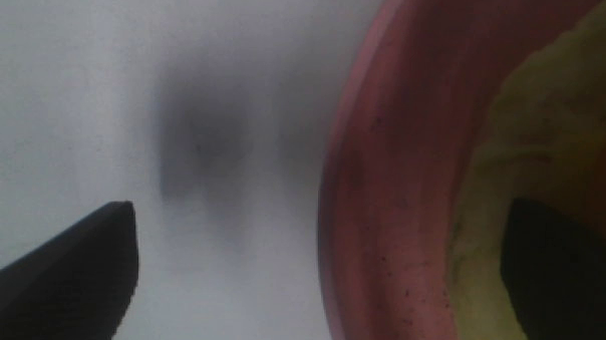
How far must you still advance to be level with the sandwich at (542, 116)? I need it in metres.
0.007
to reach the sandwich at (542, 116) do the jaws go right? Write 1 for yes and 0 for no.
1
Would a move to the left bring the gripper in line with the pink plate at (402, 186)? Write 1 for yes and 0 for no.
0
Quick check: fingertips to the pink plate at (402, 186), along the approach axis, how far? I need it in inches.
0.4
